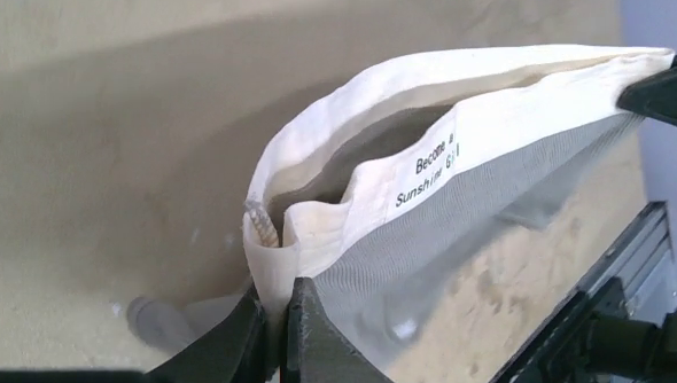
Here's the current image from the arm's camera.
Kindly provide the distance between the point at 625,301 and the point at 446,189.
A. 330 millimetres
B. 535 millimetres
B.
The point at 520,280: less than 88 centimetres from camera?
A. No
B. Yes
B.
